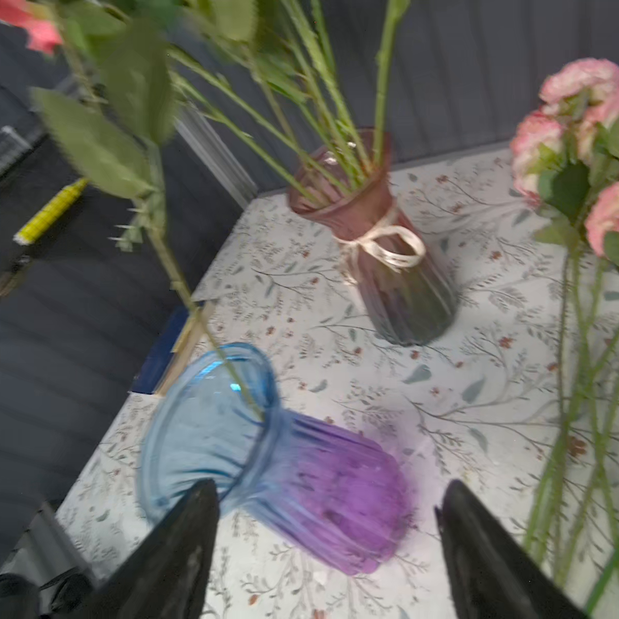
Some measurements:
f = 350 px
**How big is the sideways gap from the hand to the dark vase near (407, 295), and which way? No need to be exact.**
right 8 centimeters

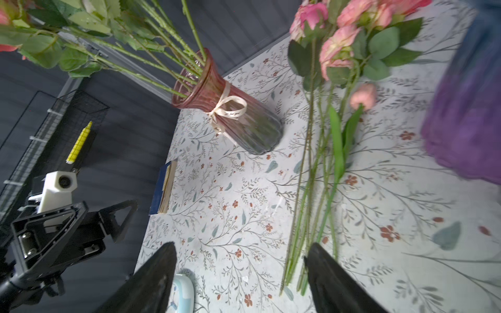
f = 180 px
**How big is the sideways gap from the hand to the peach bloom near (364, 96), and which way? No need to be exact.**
right 19 centimeters

